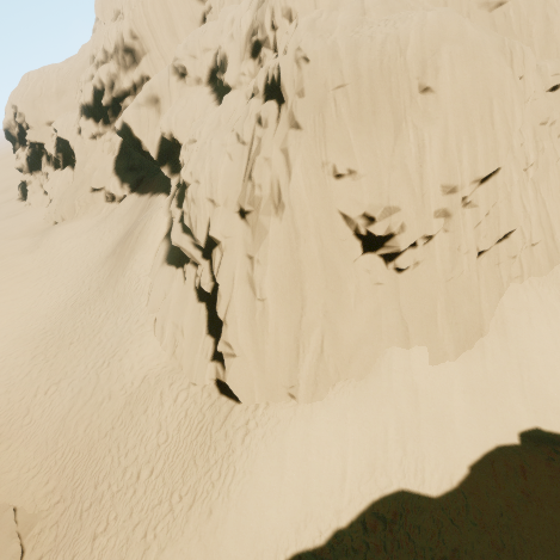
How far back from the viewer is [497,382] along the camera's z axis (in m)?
13.0

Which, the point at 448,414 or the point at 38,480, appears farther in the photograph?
the point at 38,480

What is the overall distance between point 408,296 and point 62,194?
40.4m

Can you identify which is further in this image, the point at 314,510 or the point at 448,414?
the point at 448,414

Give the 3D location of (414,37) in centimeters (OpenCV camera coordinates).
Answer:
(477, -862, 1365)

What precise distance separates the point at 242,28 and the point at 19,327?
71.9 ft

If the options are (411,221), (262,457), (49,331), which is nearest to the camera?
(262,457)

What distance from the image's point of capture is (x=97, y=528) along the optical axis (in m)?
12.2

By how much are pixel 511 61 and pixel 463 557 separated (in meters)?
16.1

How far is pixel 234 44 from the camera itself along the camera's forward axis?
21.5m

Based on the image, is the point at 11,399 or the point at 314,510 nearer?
the point at 314,510

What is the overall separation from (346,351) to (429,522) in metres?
5.30

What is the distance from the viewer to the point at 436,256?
14.1m

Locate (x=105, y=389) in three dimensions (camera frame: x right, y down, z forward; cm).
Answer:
(-761, 478, 1645)

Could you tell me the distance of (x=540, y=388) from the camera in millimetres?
12935

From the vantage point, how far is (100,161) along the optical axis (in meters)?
40.8

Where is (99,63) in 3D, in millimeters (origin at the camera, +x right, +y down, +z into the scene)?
(-17825, -21307, 36875)

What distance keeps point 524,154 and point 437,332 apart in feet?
28.5

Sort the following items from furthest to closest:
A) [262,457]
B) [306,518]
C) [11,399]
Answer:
[11,399], [262,457], [306,518]

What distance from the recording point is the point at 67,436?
15462mm

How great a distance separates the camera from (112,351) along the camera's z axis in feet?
59.3

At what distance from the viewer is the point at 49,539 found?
41.6 ft

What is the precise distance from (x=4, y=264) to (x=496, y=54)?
3591 centimetres
